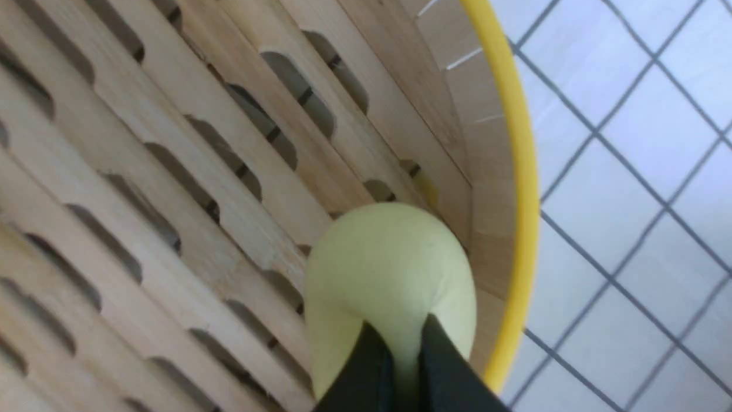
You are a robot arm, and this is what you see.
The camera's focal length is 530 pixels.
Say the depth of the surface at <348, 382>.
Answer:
0.086 meters.
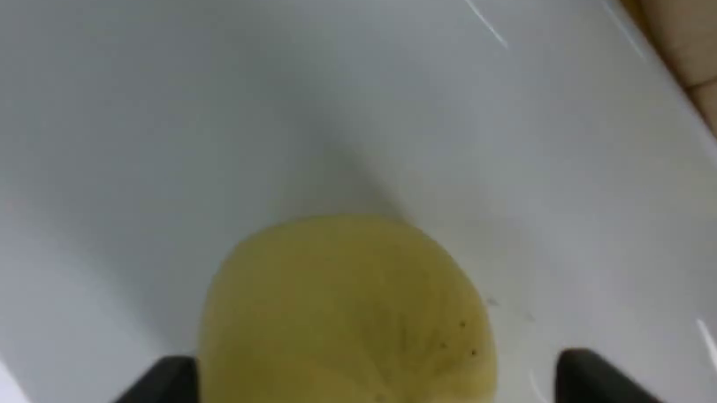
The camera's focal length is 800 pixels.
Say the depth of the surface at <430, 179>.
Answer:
0.156 meters.
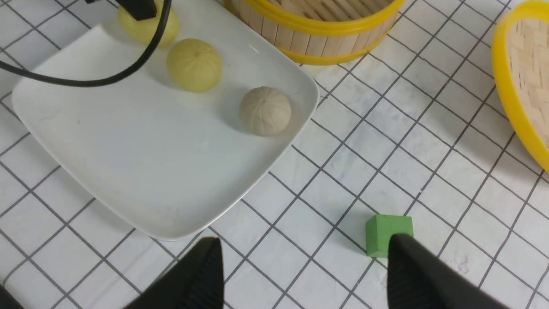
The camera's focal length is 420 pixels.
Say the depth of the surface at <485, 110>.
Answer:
0.485 meters.
